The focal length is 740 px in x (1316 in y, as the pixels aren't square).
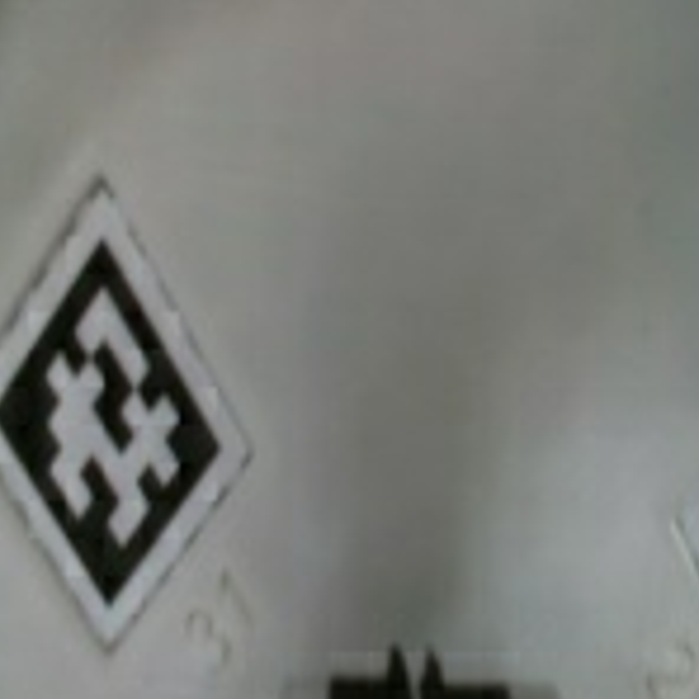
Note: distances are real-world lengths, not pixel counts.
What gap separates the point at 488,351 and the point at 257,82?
1.25 inches

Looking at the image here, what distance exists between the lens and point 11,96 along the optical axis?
0.08 metres

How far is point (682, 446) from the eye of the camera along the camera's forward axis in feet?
0.29

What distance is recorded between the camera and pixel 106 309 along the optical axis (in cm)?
8.8

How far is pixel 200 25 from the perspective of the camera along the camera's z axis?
81mm

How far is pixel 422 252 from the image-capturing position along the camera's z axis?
3.36 inches

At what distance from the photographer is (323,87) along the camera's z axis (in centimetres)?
8.2

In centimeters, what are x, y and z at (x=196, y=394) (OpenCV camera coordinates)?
(-1.8, 0.3, 9.0)

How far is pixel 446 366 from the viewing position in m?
0.09

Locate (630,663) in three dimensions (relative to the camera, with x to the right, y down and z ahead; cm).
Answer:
(3.6, 2.2, 9.4)

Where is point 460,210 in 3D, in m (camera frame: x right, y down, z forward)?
(0.013, -0.009, 0.084)

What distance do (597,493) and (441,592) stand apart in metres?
0.02

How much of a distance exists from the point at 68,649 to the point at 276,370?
35 millimetres

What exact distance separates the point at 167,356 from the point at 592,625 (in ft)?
0.18

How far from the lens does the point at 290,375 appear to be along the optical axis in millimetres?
89

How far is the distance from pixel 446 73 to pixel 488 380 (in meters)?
0.02

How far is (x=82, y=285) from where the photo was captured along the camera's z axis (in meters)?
0.09

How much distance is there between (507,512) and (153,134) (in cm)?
4.9
